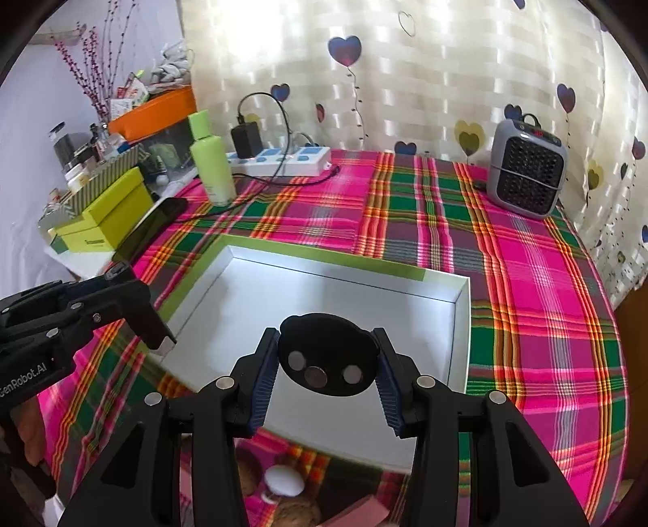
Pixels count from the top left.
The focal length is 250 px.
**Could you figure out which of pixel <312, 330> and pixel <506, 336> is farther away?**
pixel <506, 336>

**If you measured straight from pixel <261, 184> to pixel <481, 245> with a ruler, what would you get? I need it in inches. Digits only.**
13.3

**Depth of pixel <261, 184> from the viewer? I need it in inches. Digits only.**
15.2

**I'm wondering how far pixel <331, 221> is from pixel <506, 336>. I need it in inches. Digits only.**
8.8

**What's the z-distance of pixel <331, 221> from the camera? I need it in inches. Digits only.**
11.5

